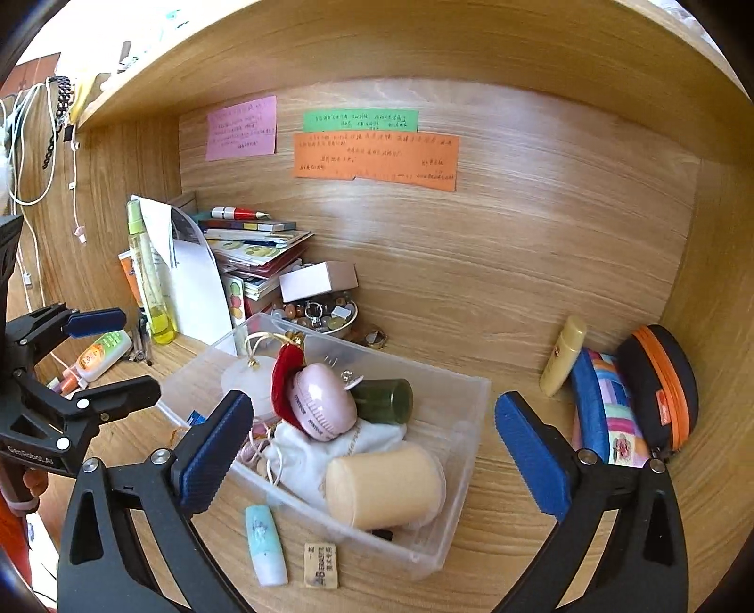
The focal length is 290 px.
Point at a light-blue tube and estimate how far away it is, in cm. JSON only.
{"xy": [265, 550], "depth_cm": 15.0}
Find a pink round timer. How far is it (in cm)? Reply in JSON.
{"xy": [323, 405], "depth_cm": 20.2}
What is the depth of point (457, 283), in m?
0.34
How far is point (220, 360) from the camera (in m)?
0.27
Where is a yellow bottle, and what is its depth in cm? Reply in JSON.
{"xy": [569, 343], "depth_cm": 27.2}
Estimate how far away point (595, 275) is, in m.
0.27
